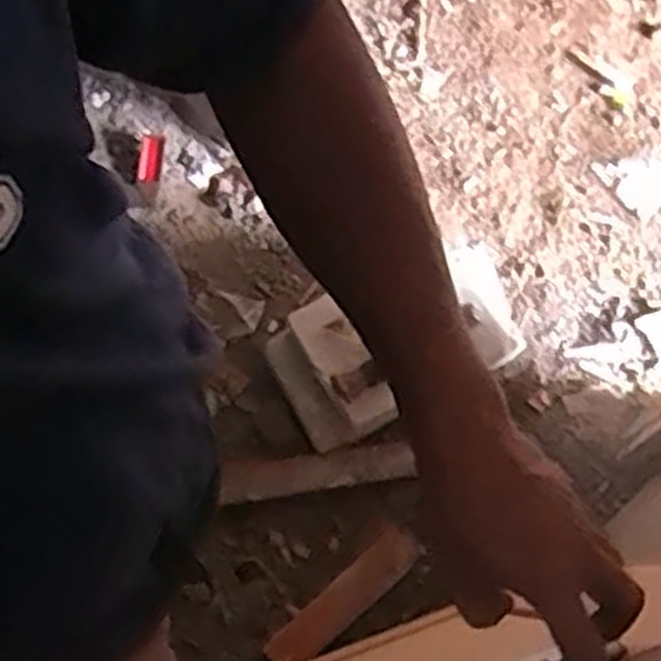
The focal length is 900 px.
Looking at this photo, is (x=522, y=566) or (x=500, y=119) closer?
(x=522, y=566)

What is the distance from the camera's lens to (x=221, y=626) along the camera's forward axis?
1.303 metres

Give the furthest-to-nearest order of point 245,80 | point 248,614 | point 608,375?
point 608,375 → point 248,614 → point 245,80

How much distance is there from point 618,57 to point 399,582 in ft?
3.487

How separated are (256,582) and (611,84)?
1.110 meters

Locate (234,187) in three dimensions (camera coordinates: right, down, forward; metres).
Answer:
(-0.166, -0.245, 1.563)

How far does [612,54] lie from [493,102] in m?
0.245

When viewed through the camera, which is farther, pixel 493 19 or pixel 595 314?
pixel 493 19

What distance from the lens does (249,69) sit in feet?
1.441

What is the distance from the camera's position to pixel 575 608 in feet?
1.494

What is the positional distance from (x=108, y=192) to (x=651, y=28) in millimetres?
1532

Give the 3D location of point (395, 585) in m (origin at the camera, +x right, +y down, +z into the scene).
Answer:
(0.099, 0.384, 1.339)

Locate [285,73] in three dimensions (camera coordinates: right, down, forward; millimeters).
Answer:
(-22, -120, 432)

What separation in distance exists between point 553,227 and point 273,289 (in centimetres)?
50.8

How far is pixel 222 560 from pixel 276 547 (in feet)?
0.283

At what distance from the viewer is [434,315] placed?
18.12 inches

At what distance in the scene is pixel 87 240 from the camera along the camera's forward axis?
1.698 ft

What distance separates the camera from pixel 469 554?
52.52 inches

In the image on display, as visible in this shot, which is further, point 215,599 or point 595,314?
point 595,314

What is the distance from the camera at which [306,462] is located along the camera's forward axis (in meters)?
1.387

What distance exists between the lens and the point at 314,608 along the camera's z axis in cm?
133.0

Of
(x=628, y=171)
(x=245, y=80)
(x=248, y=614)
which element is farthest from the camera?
(x=628, y=171)

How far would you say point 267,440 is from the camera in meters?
1.406
